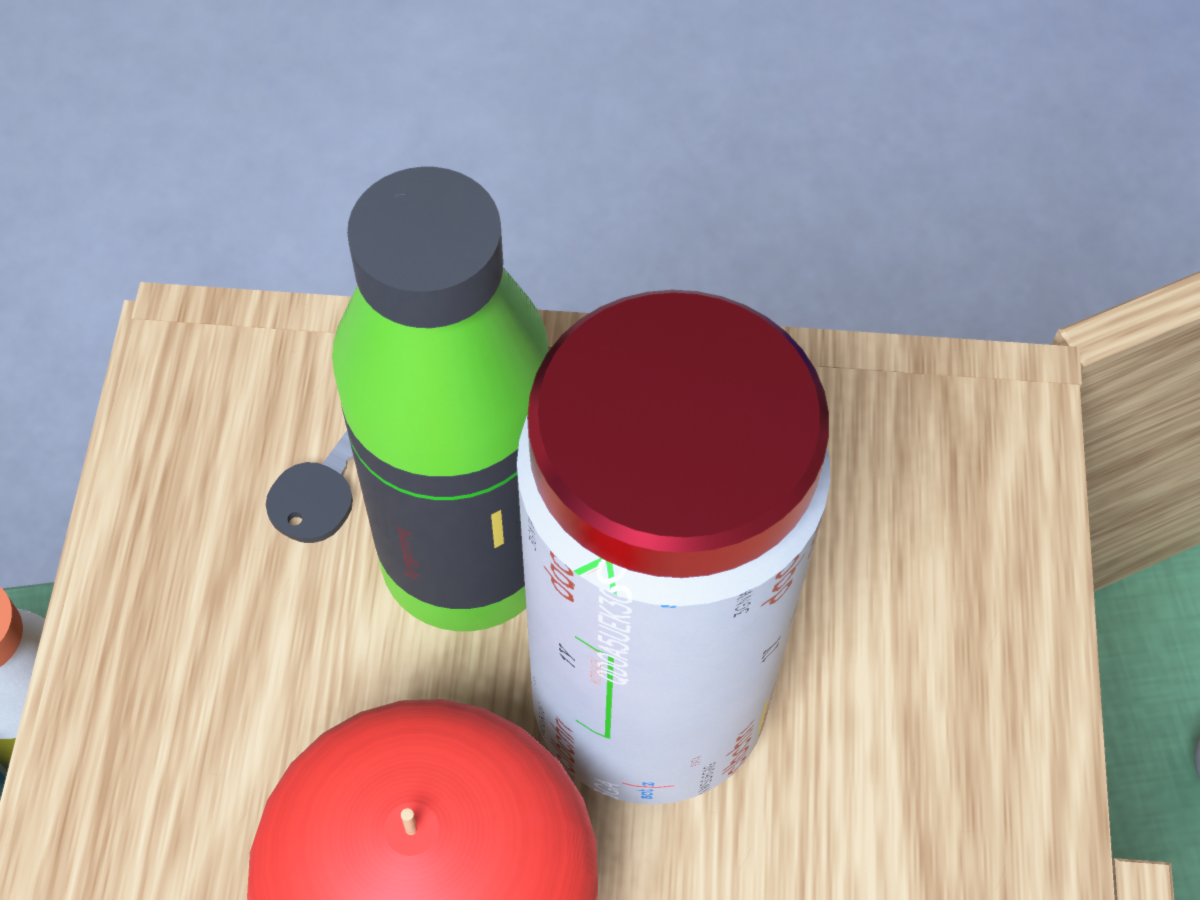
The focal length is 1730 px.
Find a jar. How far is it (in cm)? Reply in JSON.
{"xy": [666, 536], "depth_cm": 30.5}
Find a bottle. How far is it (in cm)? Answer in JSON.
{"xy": [438, 394], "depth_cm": 35.7}
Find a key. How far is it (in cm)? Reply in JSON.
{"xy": [313, 496], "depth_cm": 47.2}
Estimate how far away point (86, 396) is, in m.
1.609
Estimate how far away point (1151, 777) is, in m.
0.682
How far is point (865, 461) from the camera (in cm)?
48.2
